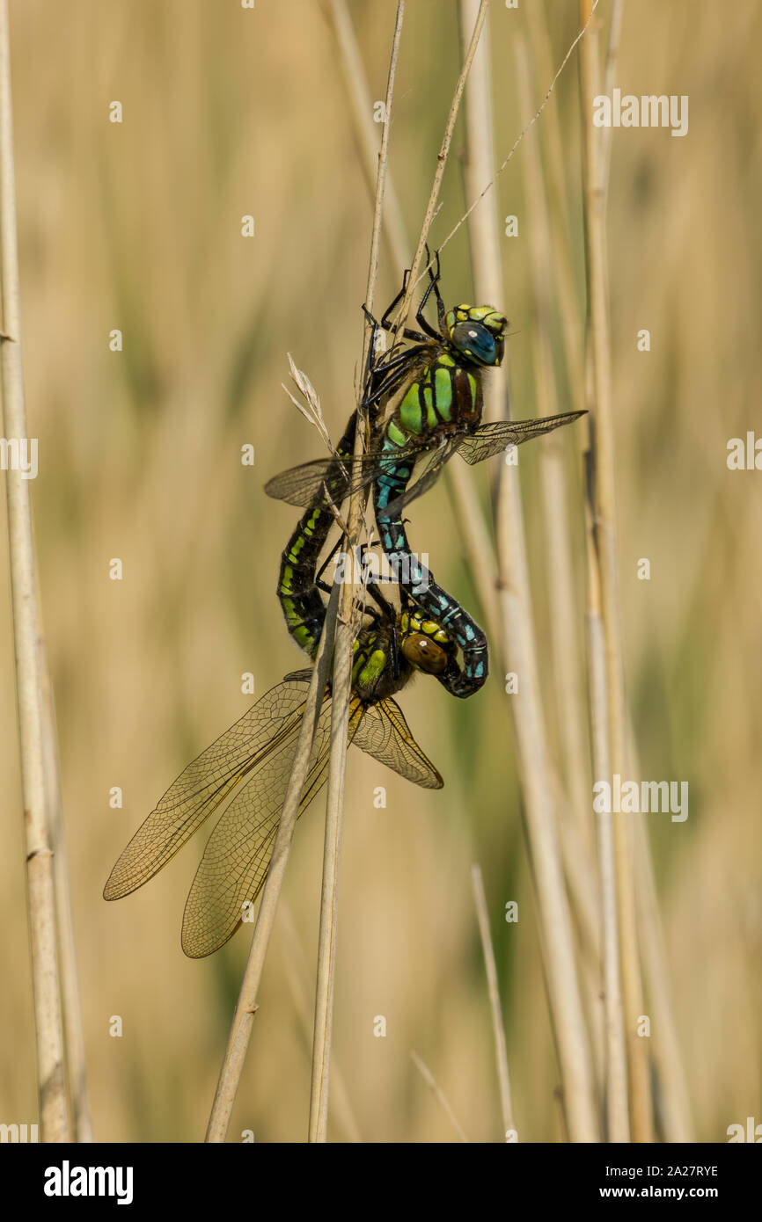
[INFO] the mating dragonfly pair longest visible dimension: 0.093 m.
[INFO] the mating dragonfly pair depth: 0.141 m.
